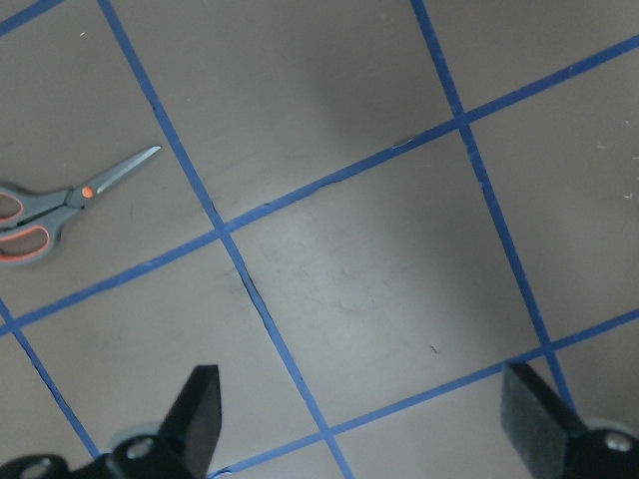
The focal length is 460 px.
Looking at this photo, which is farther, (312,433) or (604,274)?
(312,433)

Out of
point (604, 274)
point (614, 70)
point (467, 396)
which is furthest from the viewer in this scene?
point (467, 396)

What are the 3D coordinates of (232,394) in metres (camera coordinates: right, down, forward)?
(-0.093, 0.158, 0.466)

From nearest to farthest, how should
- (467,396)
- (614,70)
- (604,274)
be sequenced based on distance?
1. (614,70)
2. (604,274)
3. (467,396)

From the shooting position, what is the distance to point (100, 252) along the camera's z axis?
44.8 cm

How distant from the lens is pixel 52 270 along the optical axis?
45.4cm

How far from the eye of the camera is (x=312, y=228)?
0.431 meters

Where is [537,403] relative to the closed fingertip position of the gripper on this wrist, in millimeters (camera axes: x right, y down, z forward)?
(45, -15, -39)

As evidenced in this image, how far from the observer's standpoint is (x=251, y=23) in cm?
40.0

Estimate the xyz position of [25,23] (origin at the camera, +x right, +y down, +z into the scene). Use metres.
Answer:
(-0.266, -0.192, 0.409)

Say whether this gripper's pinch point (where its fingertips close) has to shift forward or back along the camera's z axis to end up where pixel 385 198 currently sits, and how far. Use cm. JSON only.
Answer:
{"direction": "forward", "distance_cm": 26.2}

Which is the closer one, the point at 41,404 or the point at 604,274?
the point at 604,274

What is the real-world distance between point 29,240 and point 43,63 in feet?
0.542

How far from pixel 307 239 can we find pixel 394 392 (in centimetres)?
17.8

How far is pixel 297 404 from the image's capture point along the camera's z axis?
0.465 m

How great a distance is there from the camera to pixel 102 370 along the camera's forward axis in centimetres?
47.2

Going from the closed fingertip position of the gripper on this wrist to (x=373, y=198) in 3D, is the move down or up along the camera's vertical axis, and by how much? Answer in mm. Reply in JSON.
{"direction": "up", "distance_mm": 95}

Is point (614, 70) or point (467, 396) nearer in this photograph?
point (614, 70)

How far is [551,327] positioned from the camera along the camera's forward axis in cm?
43.9

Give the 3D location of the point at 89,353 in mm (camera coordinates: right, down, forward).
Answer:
(-239, 118, 470)

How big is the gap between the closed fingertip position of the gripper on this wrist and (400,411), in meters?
0.330

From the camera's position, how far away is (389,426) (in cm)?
46.7

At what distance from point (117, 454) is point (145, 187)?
0.368m

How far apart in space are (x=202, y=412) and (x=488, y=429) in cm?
41.7

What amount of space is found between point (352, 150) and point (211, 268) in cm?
17.5

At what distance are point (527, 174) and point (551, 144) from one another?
1.27 inches

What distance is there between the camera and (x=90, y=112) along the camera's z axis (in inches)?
16.67
